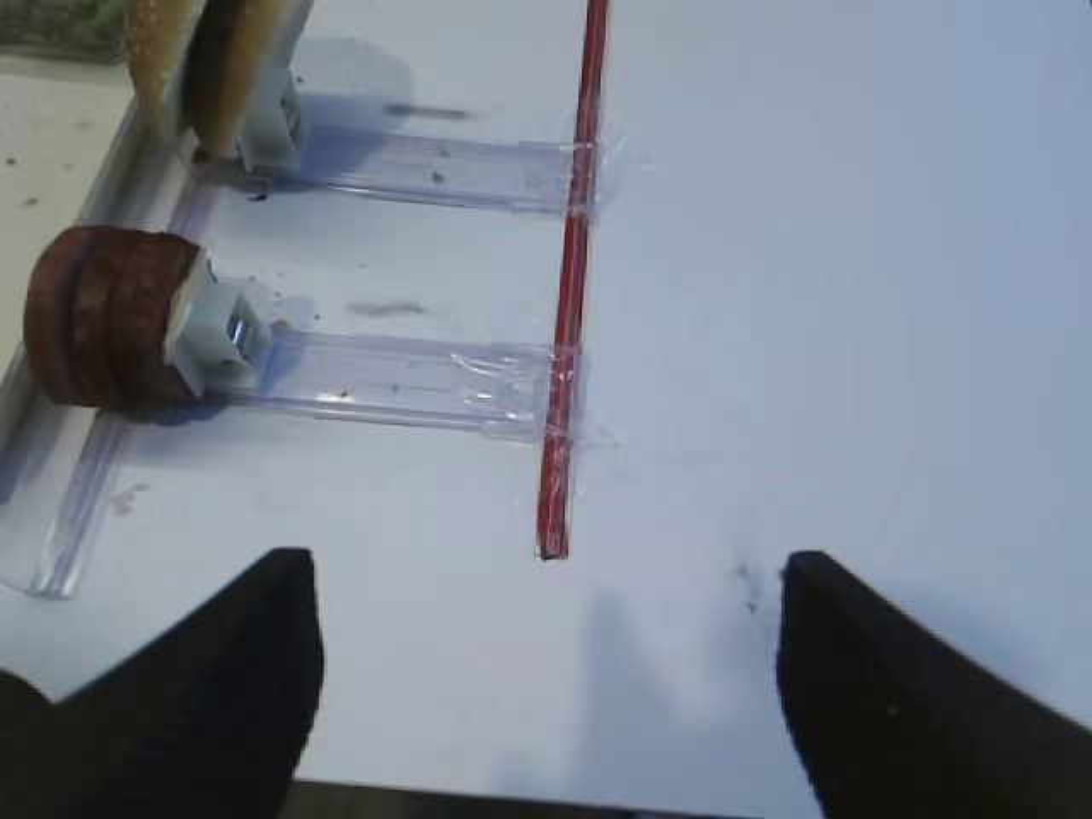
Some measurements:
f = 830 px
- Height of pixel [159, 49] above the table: 8.8 centimeters.
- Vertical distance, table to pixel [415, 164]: 0.0 centimeters.
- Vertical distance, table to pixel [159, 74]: 8.1 centimeters.
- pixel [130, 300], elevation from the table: 5.7 centimeters.
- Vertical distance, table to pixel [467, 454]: 0.0 centimeters.
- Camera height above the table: 28.7 centimeters.
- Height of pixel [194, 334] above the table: 4.3 centimeters.
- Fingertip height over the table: 16.7 centimeters.
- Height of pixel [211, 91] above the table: 6.5 centimeters.
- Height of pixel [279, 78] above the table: 4.8 centimeters.
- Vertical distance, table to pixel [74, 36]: 1.7 centimeters.
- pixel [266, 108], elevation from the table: 3.9 centimeters.
